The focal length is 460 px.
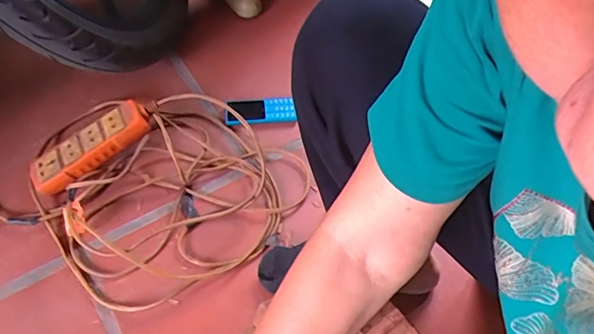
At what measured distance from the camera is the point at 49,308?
626mm

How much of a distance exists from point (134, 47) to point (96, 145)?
0.175 metres

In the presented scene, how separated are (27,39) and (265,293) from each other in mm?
464

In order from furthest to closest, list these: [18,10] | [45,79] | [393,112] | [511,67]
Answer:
[45,79] → [18,10] → [393,112] → [511,67]

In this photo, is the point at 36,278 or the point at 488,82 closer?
the point at 488,82

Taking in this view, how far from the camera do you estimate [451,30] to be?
9.72 inches

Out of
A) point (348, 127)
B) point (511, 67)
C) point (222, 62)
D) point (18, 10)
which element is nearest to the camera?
point (511, 67)

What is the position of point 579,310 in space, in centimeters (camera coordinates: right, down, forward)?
(16.3, 8.3, 26.5)

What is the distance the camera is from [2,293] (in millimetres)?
633

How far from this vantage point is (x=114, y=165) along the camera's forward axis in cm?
71.1

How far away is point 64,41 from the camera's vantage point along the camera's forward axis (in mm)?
628

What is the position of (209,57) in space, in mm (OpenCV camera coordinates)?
(-174, -217, 912)

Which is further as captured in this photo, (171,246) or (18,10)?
(171,246)

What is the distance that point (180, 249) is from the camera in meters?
0.670

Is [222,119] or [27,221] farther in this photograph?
[222,119]

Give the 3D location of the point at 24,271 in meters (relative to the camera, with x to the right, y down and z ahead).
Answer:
(-0.386, 0.148, 0.652)

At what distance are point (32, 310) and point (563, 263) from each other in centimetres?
63.5

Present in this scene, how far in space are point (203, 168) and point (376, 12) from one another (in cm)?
47.3

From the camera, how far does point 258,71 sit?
97.5cm

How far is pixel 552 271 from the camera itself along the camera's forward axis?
0.286m

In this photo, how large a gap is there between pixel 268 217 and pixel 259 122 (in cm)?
18.7

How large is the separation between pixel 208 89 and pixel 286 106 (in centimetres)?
18.3

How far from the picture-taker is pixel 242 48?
93.5 cm
